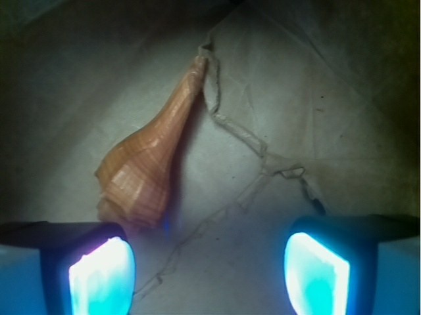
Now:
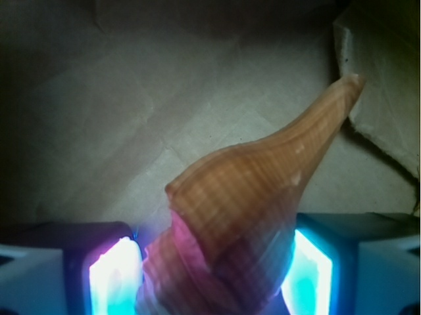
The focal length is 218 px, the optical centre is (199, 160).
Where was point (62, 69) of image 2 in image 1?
[15, 84]
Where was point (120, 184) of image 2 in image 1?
[64, 151]
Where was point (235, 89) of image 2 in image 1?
[141, 83]
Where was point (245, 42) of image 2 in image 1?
[148, 45]
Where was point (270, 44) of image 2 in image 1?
[170, 45]
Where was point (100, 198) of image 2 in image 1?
[53, 160]
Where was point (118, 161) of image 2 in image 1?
[61, 136]
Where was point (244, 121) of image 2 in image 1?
[147, 107]
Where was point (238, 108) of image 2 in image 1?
[143, 97]
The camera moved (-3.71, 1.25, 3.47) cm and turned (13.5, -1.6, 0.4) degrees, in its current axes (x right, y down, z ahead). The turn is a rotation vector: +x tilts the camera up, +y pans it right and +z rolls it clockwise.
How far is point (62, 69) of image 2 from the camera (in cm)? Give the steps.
Match in image 1: (15, 84)
Lens distortion: too large to triangulate
Depth by eye ≈ 5.2 cm
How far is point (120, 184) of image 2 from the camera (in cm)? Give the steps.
Match in image 1: (64, 151)
Lens distortion: too large to triangulate
Depth by eye ≈ 6.6 cm
